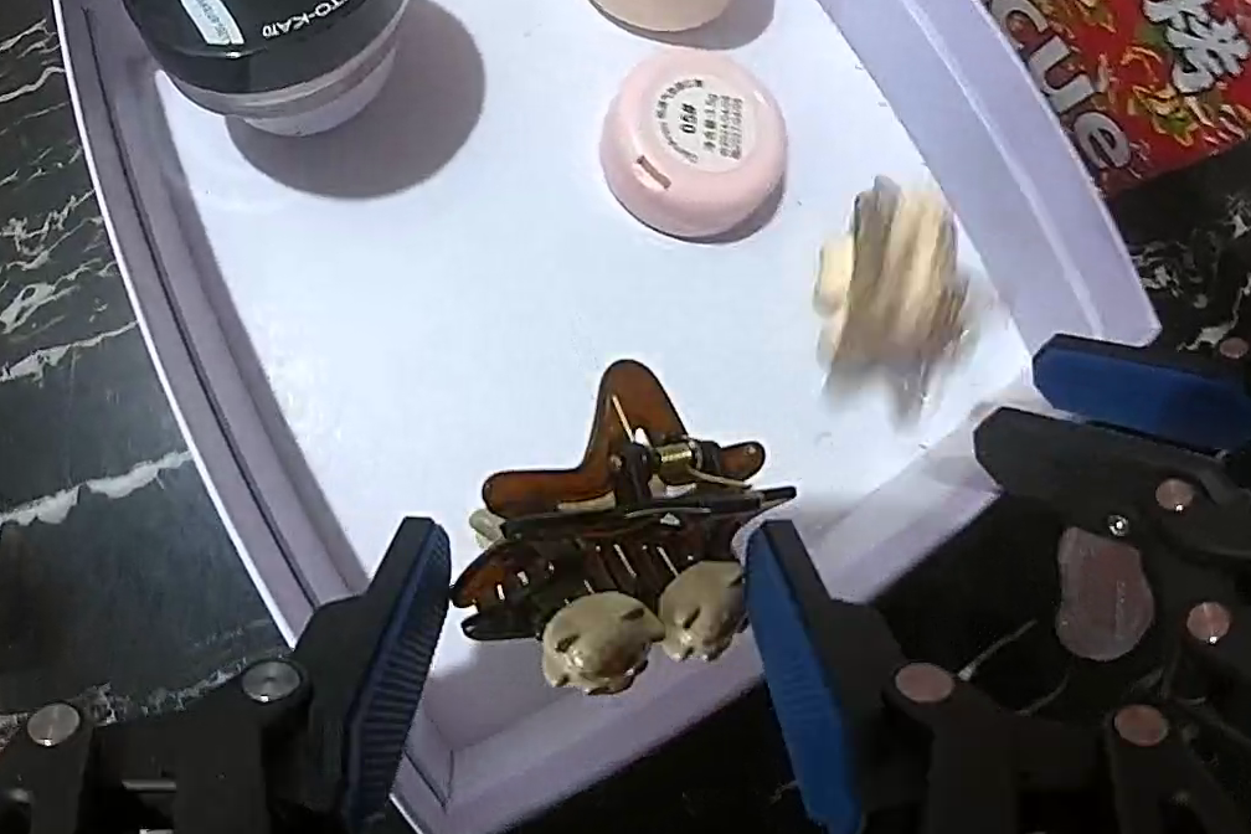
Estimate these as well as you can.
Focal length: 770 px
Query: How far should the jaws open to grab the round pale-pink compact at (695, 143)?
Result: 48mm
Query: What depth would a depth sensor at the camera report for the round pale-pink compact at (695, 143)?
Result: 191mm
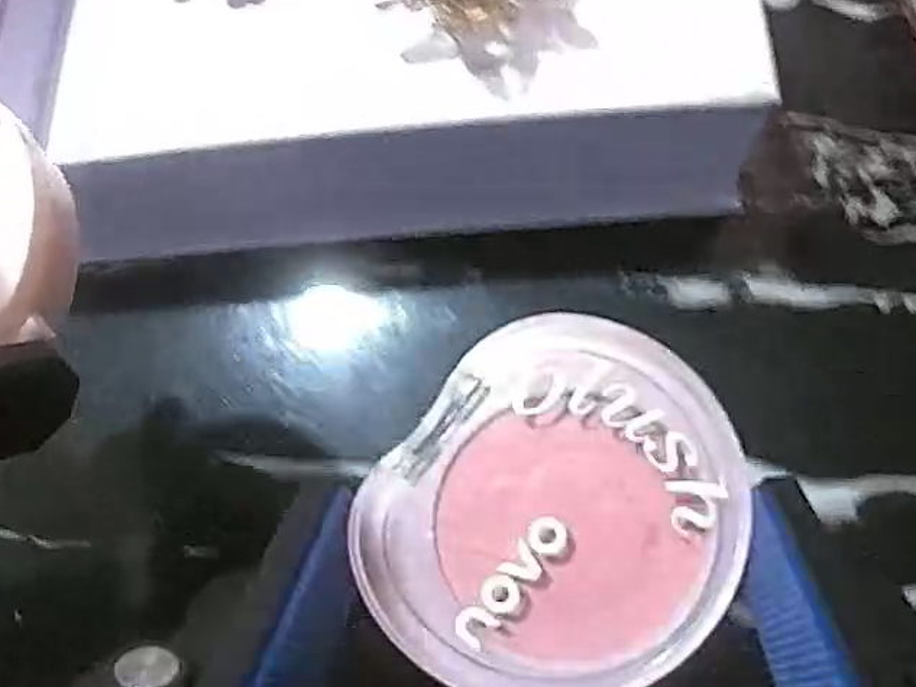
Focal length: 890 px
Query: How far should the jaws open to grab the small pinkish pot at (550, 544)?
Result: 49mm
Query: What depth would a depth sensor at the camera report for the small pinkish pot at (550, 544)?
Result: 115mm
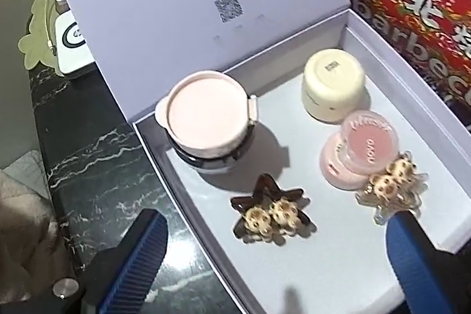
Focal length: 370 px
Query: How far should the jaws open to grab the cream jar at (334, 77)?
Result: 52mm
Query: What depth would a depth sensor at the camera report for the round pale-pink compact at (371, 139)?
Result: 295mm
